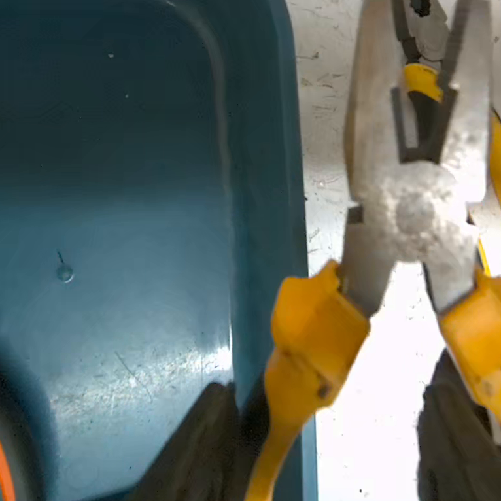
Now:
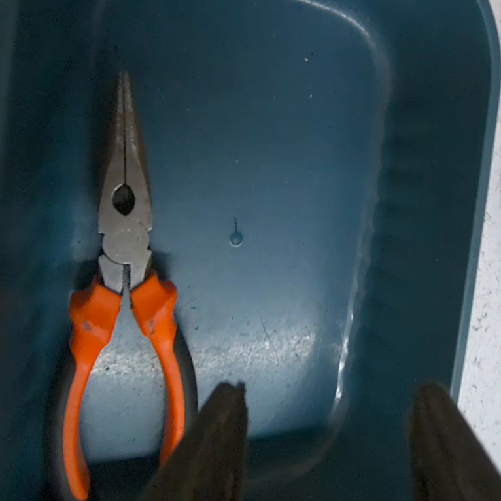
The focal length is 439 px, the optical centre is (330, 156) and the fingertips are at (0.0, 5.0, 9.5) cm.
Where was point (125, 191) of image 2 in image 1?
out of view
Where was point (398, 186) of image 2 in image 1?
[245, 178]
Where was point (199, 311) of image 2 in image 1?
[36, 360]
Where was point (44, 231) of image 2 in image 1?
out of view
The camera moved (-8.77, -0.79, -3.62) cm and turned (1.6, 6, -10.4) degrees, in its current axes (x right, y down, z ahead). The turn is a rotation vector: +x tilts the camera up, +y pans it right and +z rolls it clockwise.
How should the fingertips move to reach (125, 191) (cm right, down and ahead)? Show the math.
Match in image 1: out of view, so can't triangulate
Depth by eye ≈ 16.7 cm
Right of the camera = (x - centre x) · depth / focal length = (125 - 330) · 16.7 / 439 = -7.8 cm
Down from the camera = (y - centre y) · depth / focal length = (191 - 156) · 16.7 / 439 = 1.3 cm
From the fingertips = (right, down, depth) - fingertips = (-7.8, 1.3, 16.7) - (0.0, 5.0, 9.5) = (-7.8, -3.7, 7.2) cm
Between the fingers? no
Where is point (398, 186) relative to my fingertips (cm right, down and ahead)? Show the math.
Match in image 1: (245, 178)
Lens distortion: small
Without the rotation = (245, 178) rotated by (-1.6, -6, 10.4) degrees = (192, 171)
Disparity in x = 192 - 398 = -206 px
Pixels from centre = 192 - 330 = -138 px
Depth = (focal length · move right - pixels from centre · move ahead) / disparity = (439 · (-8.77) - (-138) · (-3.62)) / (-206) = (-3850.03 - 499.56) / (-206) = -4349.59 / (-206) = 21.1 cm
Right of the camera = (x - centre x) · depth / focal length = (398 - 330) · 21.1 / 439 = 3.3 cm
Down from the camera = (y - centre y) · depth / focal length = (186 - 156) · 21.1 / 439 = 1.4 cm
From the fingertips = (right, down, depth) - fingertips = (3.3, 1.4, 21.1) - (0.0, 5.0, 9.5) = (3.3, -3.6, 11.6) cm
Between the fingers? no
